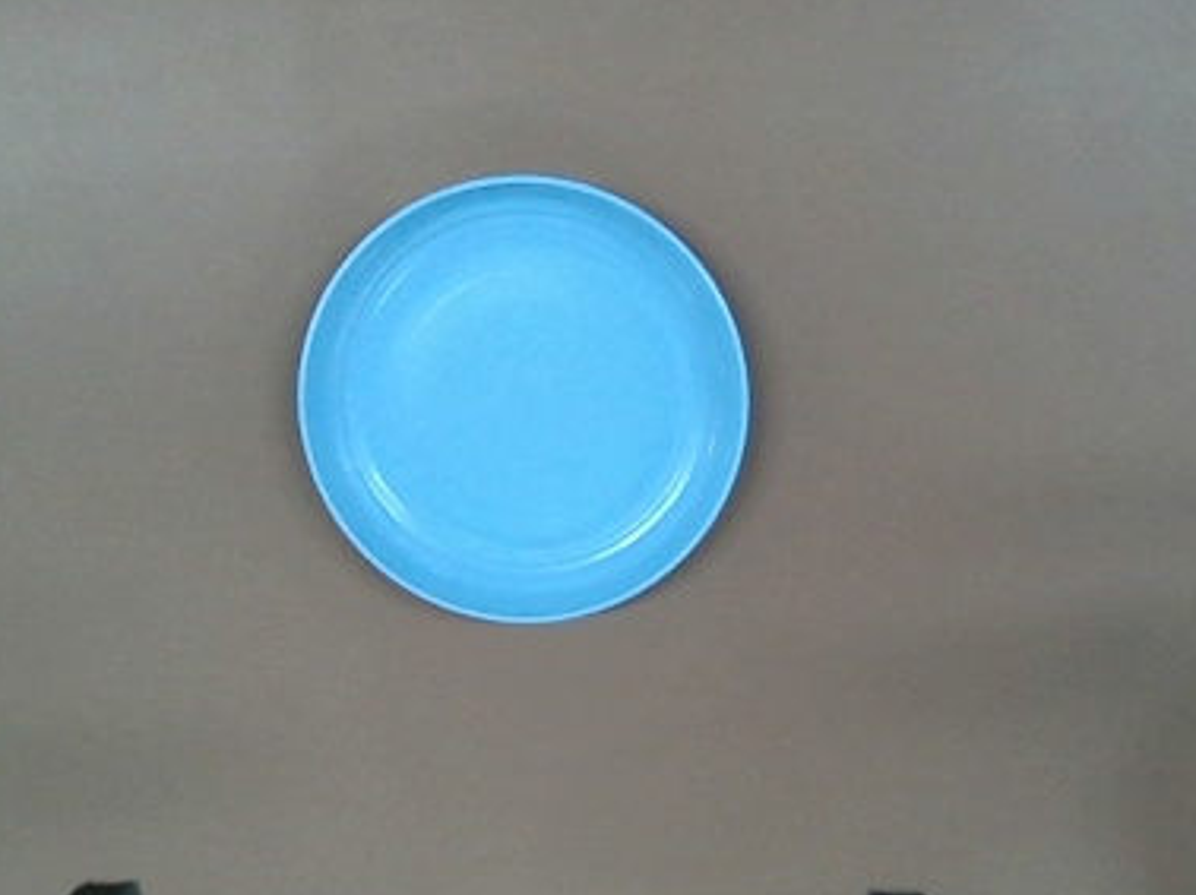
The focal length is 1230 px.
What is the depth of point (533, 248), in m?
0.548
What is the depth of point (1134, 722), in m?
0.592
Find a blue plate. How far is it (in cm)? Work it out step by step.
Location: (520, 362)
Edges: (424, 199), (623, 598)
Size in pixels = sqrt((623 - 424)**2 + (598 - 199)**2) = 446 px
Physical size ~ 20.0 cm
Distance = focal length * physical size / size in pixels = 1230 * 20.0 / 446 = 55.2 cm
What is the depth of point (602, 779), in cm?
60.2
